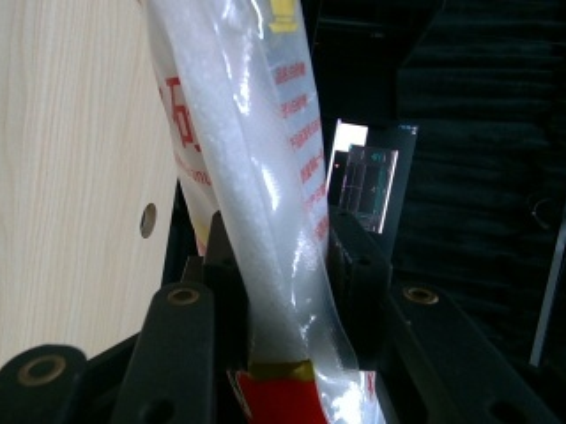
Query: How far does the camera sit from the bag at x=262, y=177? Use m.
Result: 0.074 m
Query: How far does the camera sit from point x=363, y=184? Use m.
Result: 1.622 m
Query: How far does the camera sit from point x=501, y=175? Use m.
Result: 1.820 m
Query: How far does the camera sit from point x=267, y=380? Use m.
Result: 0.078 m
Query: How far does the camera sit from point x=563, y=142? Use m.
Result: 1.786 m
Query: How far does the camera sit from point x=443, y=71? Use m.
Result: 1.790 m
